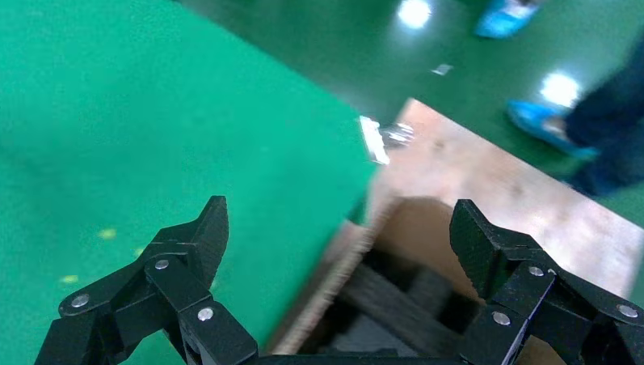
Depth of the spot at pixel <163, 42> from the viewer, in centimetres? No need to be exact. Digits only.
56
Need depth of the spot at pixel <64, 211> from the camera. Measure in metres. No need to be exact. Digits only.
0.48
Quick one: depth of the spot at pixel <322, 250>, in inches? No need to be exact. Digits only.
19
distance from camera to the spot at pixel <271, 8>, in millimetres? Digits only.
675
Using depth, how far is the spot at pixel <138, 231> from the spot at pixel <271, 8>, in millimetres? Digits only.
471
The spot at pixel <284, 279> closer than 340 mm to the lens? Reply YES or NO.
NO
